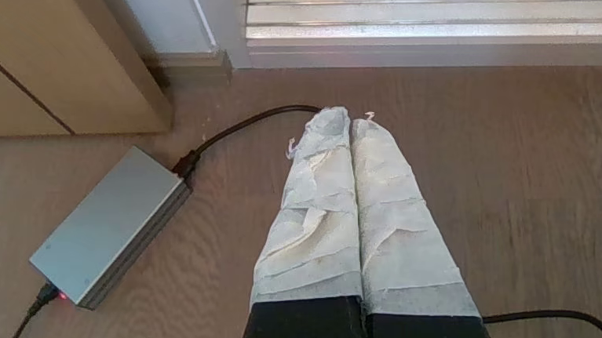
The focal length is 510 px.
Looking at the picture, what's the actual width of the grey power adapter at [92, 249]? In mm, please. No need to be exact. 108 mm
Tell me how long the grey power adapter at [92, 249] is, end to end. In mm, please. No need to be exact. 204 mm
